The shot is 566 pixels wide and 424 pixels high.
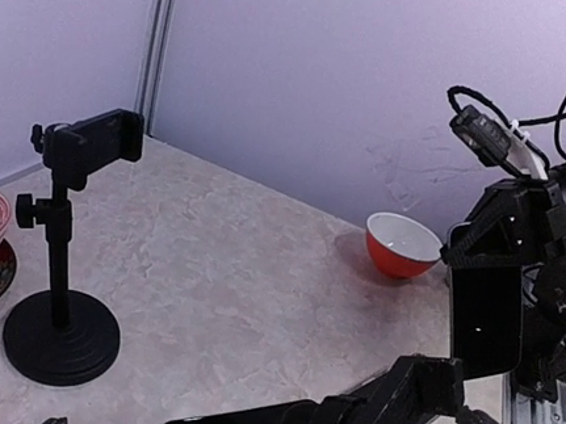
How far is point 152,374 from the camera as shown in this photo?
0.39m

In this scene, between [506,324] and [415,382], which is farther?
[506,324]

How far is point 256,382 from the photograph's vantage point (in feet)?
1.36

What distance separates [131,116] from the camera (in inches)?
12.09

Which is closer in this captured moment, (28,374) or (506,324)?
(28,374)

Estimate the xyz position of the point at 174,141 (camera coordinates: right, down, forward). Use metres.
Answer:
(-0.219, -0.143, 0.911)

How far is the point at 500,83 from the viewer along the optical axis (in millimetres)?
652

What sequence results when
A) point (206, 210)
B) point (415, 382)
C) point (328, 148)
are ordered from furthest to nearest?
1. point (328, 148)
2. point (206, 210)
3. point (415, 382)

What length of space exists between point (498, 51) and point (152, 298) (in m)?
0.60

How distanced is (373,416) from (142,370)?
303mm

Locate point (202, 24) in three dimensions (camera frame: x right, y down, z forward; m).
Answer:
(-0.144, -0.344, 0.794)

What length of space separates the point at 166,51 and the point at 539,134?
684 millimetres

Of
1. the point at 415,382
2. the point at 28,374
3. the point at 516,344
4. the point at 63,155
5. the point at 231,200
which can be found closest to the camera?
the point at 415,382

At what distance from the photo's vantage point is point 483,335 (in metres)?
0.38

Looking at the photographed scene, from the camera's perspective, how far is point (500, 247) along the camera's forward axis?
368mm

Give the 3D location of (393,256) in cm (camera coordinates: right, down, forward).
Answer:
(14.5, 5.8, 59.5)

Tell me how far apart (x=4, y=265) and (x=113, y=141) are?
0.785ft

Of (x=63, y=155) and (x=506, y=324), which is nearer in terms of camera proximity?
(x=63, y=155)

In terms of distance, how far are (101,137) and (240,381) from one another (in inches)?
10.04

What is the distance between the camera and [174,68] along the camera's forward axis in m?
0.85

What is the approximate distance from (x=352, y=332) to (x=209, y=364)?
176mm

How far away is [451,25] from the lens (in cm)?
64.9

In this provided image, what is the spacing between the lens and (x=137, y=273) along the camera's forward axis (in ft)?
1.65
